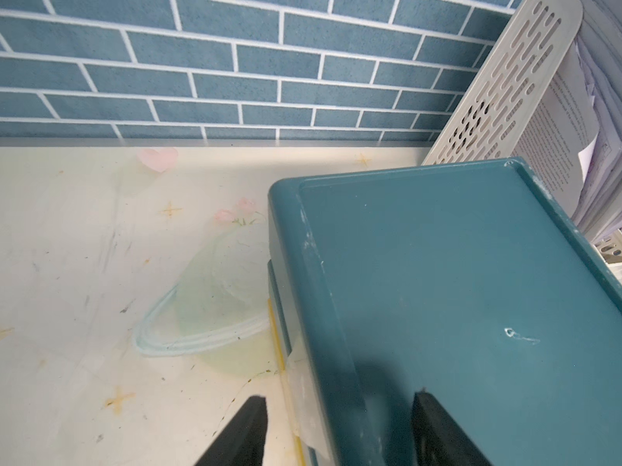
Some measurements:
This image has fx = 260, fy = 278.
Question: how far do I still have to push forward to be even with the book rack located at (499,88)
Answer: About 32cm along the axis.

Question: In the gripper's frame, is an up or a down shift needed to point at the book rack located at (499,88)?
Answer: It's up.

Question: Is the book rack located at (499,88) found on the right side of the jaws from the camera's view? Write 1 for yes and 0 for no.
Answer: 1

